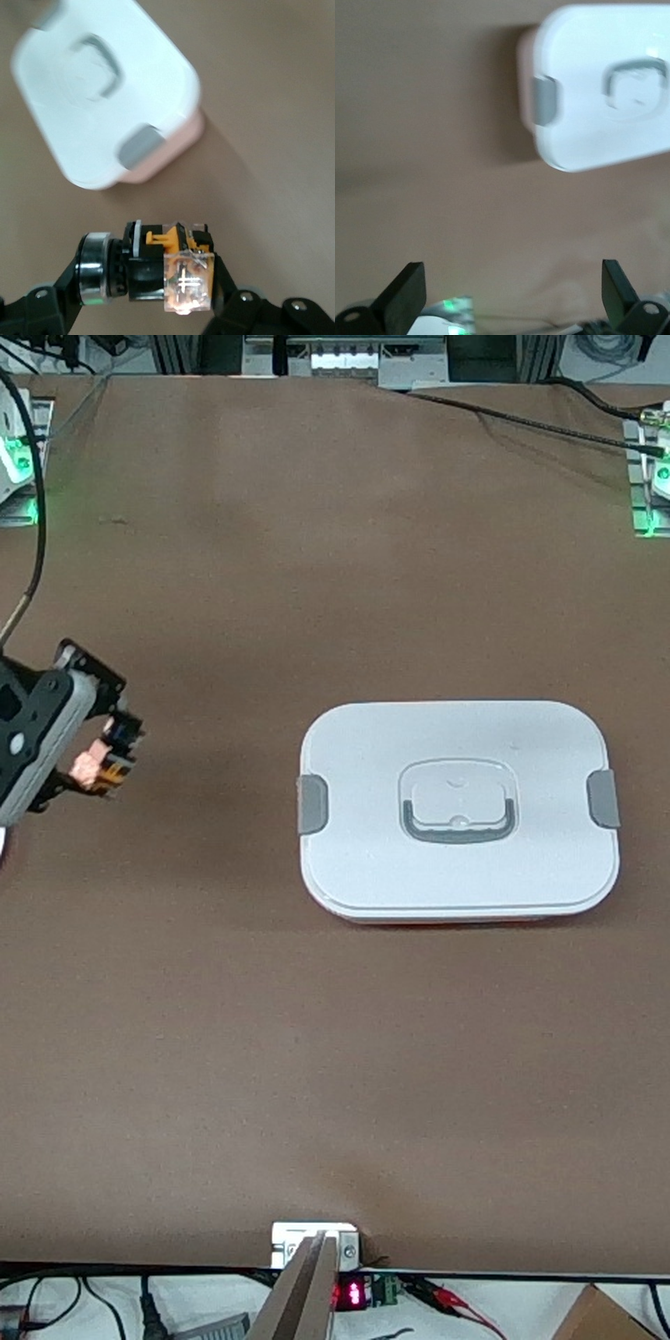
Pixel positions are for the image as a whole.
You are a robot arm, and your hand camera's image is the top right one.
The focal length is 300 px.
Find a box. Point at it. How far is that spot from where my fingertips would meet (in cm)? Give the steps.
Where the fingertips would meet: pixel (515, 266), depth: about 16.4 cm
Box: pixel (625, 80), depth: about 45.4 cm
Ahead = object depth - fingertip depth = 45.4 - 16.4 = 29.0 cm
Right of the fingertips: about 14.9 cm
Down from the fingertips: about -17.2 cm
Total distance = sqrt(ahead^2 + right^2 + down^2) = sqrt(29.0^2 + 14.9^2 + (-17.2)^2) = 36.9 cm
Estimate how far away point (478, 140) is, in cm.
55.2
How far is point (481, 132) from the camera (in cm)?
54.8
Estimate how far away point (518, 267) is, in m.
0.692
